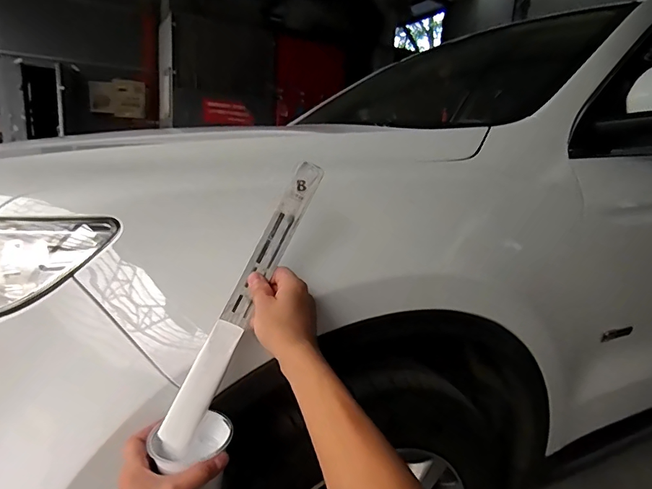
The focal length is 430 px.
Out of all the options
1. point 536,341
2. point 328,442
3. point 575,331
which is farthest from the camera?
point 575,331

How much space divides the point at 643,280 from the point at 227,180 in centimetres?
92.8

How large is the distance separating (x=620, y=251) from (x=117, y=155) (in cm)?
100.6

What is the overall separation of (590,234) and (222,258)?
28.83 inches

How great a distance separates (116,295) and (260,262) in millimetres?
202

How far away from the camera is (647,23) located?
40.81 inches

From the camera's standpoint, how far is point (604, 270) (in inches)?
35.37

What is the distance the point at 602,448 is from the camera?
1.035 m

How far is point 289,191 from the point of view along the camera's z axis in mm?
498

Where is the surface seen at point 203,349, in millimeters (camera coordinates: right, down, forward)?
(-136, 117, 475)

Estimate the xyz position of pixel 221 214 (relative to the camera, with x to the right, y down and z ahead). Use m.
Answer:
(-0.175, -0.049, 0.713)

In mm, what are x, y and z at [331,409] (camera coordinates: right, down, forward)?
(4, 138, 358)

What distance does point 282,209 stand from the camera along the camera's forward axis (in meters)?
0.497

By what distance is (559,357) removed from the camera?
87.0 cm

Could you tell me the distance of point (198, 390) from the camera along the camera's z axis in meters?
0.469

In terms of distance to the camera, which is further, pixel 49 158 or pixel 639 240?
pixel 639 240

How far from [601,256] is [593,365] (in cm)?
23.9

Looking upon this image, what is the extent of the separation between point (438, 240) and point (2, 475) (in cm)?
73.6

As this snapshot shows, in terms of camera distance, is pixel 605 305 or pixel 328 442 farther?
pixel 605 305

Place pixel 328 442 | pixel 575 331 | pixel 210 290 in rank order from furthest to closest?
1. pixel 575 331
2. pixel 210 290
3. pixel 328 442

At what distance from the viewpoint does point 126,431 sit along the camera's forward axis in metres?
0.481

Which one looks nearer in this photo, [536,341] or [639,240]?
[536,341]

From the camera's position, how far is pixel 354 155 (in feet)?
2.389
